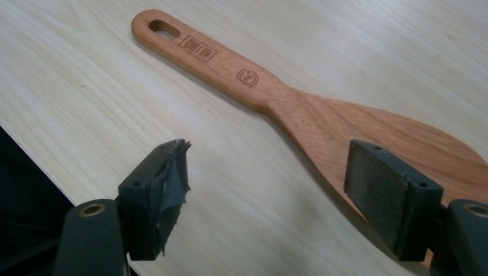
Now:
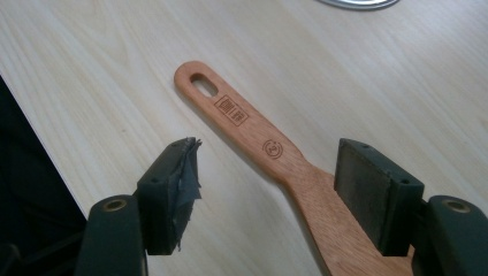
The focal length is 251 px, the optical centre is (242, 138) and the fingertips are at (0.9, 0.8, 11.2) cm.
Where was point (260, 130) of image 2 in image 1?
[231, 62]
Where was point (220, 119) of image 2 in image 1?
[186, 57]
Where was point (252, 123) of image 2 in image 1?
[221, 57]
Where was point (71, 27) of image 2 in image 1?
out of view
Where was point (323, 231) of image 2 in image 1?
[317, 149]
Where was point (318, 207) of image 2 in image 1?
[306, 126]
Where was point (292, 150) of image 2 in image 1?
[268, 76]
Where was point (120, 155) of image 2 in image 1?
[82, 110]
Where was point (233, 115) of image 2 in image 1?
[199, 52]
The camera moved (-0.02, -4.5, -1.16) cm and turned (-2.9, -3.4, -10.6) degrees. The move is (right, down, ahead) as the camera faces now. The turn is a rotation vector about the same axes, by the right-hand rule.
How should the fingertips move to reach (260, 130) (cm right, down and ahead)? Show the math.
In image 1: (231, 62)
Lens distortion: small
With the camera's turn undone = (231, 62) rotated by (2.9, 3.4, 10.6) degrees = (261, 49)
Shift in y = 49 − 130 = -81 px
Pixels from centre = 49 − 138 = -89 px
Depth = (focal length × move down − pixels from centre × move ahead) ÷ shift = (251 × (-4.5) − (-89) × (-1.16)) ÷ (-81) = (-1129.5 − 103.24) ÷ (-81) = -1232.74 ÷ (-81) = 15.2 cm
Right of the camera = (x − centre x) × depth ÷ focal length = (260 − 242) × 15.2 ÷ 251 = 1.1 cm
Down from the camera = (y − centre y) × depth ÷ focal length = (130 − 138) × 15.2 ÷ 251 = -0.5 cm
From the fingertips = (right, down, depth) − fingertips = (1.1, -0.5, 15.2) − (0.9, 0.8, 11.2) = (0.2, -1.3, 4.0) cm
Between the fingers? no
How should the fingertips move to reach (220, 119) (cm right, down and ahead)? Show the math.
In image 1: (186, 57)
Lens distortion: small
With the camera's turn undone = (186, 57) rotated by (2.9, 3.4, 10.6) degrees = (218, 36)
Shift in y = 36 − 119 = -83 px
Pixels from centre = 36 − 138 = -102 px
Depth = (focal length × move down − pixels from centre × move ahead) ÷ shift = (251 × (-4.5) − (-102) × (-1.16)) ÷ (-83) = (-1129.5 − 118.32) ÷ (-83) = -1247.82 ÷ (-83) = 15.0 cm
Right of the camera = (x − centre x) × depth ÷ focal length = (220 − 242) × 15.0 ÷ 251 = -1.3 cm
Down from the camera = (y − centre y) × depth ÷ focal length = (119 − 138) × 15.0 ÷ 251 = -1.1 cm
From the fingertips = (right, down, depth) − fingertips = (-1.3, -1.1, 15.0) − (0.9, 0.8, 11.2) = (-2.2, -1.9, 3.8) cm
Between the fingers? no
